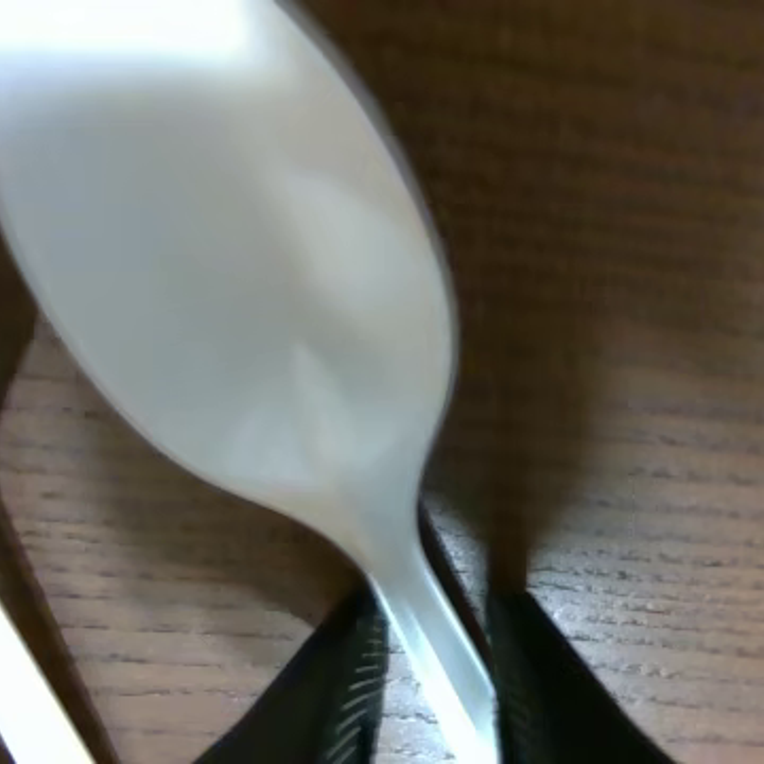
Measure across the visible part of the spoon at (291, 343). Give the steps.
Actual span: about 4.0 cm
Endpoints: (138, 429), (441, 261)
Apparent span = sqrt((441 - 138)^2 + (429 - 261)^2) = 346 px
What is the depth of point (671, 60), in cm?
7.2
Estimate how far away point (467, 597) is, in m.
0.096
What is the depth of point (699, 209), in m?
0.078
